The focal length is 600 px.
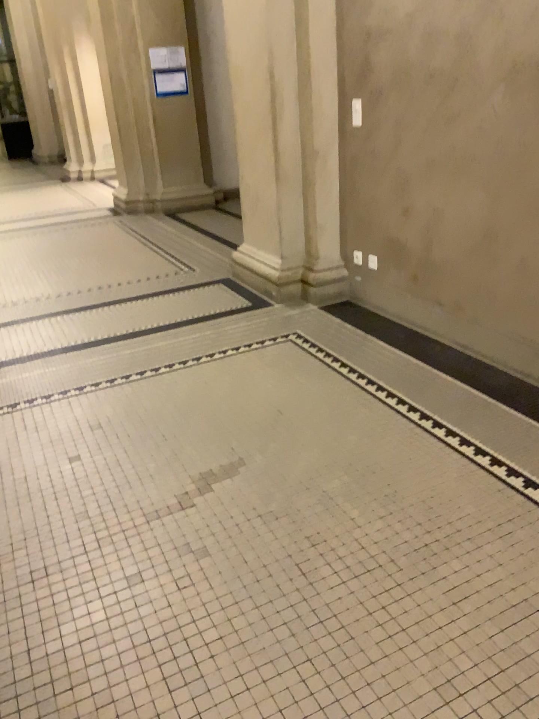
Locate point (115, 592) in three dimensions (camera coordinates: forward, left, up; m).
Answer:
(1.78, 0.45, -0.72)

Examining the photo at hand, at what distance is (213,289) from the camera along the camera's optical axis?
14.3 ft

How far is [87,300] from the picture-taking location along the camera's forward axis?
4.34 m

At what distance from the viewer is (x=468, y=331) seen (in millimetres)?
3125

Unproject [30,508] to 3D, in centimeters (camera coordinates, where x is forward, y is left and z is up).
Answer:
(217, 86, -57)

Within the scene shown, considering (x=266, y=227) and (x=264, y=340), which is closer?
(x=264, y=340)

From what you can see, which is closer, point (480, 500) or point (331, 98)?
point (480, 500)

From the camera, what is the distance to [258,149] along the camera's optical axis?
4074mm

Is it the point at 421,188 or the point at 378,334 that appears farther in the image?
the point at 378,334

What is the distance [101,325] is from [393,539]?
261 centimetres

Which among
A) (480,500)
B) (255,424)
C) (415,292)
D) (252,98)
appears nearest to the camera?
(480,500)

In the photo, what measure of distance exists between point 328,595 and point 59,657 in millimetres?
749

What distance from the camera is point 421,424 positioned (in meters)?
2.54

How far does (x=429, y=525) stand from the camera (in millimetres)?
1970

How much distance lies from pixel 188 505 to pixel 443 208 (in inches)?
78.1

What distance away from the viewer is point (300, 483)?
2.23 meters

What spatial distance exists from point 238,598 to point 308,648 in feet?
0.88

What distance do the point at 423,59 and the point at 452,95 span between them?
268 millimetres

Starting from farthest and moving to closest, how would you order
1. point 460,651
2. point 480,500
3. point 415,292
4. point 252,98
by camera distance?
point 252,98, point 415,292, point 480,500, point 460,651

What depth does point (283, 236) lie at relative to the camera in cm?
400

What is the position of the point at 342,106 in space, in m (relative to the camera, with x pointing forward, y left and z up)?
(3.61, -0.45, 1.47)

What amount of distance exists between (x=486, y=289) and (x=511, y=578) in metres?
1.59

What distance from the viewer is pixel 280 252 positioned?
406 centimetres
